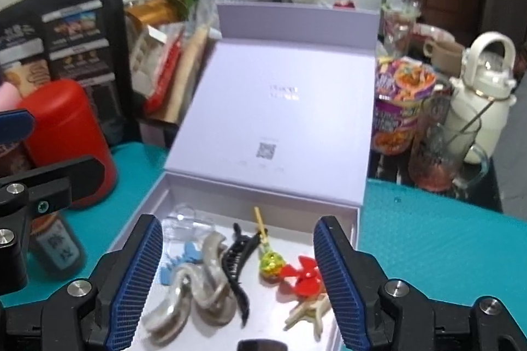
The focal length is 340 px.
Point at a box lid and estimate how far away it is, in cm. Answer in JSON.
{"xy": [279, 113], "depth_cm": 38.9}
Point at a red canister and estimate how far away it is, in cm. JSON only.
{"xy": [67, 131], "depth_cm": 35.8}
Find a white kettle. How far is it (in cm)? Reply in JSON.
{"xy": [486, 79], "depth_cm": 36.3}
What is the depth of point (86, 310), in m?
0.070
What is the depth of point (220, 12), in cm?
45.7
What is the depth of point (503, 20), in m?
2.318
